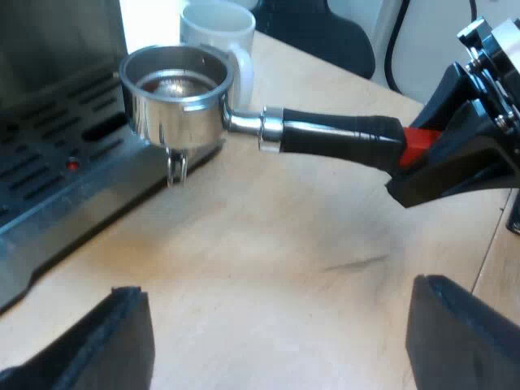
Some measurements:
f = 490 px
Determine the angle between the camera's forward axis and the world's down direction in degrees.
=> 48°
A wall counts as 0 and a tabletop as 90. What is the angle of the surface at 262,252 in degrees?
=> 90°
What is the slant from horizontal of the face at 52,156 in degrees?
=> 1°
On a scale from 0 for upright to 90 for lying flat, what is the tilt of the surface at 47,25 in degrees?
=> 0°
